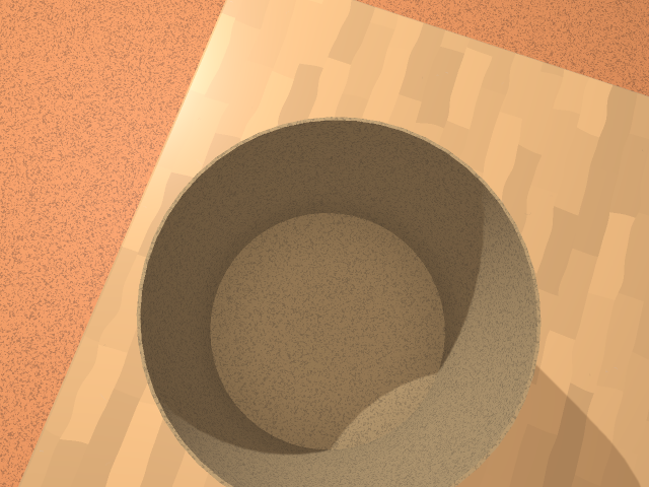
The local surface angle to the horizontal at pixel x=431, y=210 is 83°.
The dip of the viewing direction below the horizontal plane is 77°.
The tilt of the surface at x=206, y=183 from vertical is 2°.
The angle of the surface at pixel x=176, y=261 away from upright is 5°.
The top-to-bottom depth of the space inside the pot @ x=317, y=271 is 5.0 inches.
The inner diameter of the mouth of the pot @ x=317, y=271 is 7.5 inches.
